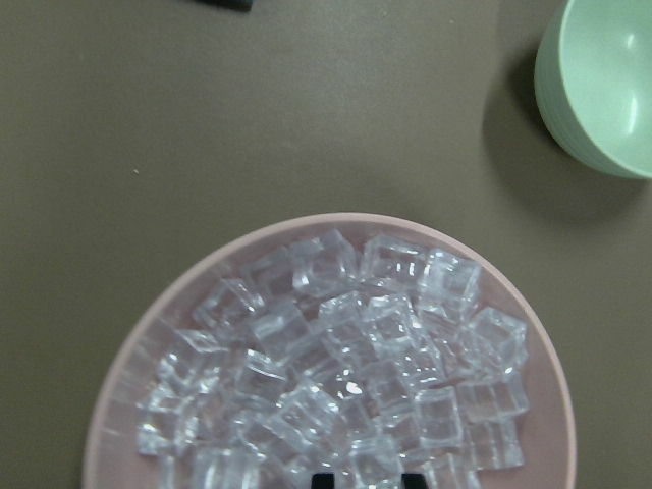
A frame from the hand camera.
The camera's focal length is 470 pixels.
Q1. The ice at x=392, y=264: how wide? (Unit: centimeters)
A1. The real-world width of the ice at x=392, y=264 is close to 3 cm.

